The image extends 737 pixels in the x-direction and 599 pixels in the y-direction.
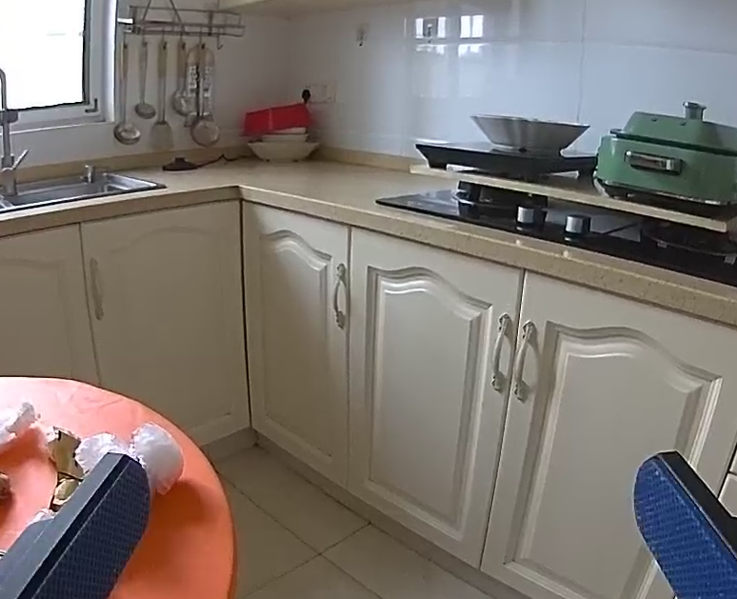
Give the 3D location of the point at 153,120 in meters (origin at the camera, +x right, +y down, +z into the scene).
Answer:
(-0.703, -0.578, 1.764)

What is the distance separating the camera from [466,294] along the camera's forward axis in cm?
102.3

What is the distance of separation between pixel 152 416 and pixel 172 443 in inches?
4.76

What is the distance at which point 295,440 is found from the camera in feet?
5.008

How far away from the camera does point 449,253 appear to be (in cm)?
102.6

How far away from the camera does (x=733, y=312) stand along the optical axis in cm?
68.7

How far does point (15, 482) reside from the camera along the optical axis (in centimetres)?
43.6

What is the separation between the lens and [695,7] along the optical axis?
107.1 cm

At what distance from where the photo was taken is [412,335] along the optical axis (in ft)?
3.737

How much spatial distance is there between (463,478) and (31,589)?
1.128m

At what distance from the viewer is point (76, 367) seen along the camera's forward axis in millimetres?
1239

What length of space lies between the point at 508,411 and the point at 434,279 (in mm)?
275

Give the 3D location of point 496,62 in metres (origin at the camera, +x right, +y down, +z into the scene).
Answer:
(0.347, -0.647, 1.488)

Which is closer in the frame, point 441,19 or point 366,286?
point 366,286

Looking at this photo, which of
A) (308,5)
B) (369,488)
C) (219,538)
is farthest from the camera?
(308,5)

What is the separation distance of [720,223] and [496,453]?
572mm

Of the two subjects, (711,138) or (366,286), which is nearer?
(711,138)

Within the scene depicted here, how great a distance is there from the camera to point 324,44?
1.922 meters

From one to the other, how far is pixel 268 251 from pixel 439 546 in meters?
0.801

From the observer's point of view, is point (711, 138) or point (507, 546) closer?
point (711, 138)

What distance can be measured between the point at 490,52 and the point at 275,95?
0.886 metres

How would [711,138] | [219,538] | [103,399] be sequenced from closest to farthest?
[219,538], [103,399], [711,138]

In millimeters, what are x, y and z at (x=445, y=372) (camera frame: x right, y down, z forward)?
(144, 139, 1100)
